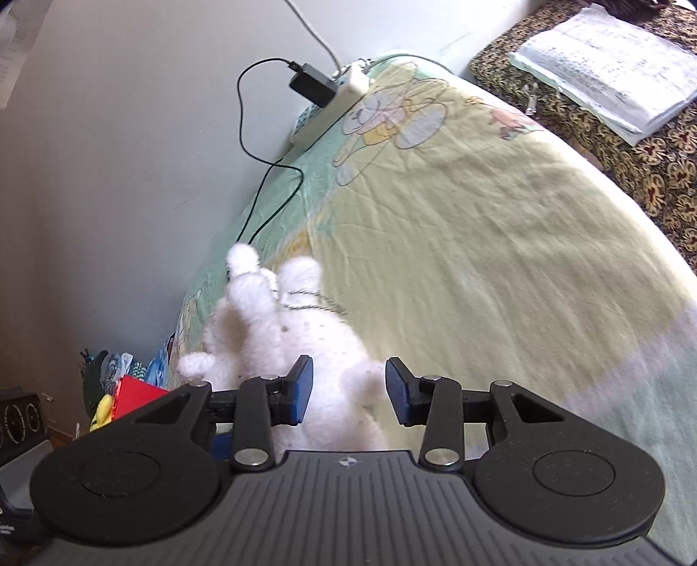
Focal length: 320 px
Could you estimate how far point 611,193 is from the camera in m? 0.128 m
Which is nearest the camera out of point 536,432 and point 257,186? point 536,432
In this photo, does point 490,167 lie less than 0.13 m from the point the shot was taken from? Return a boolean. false
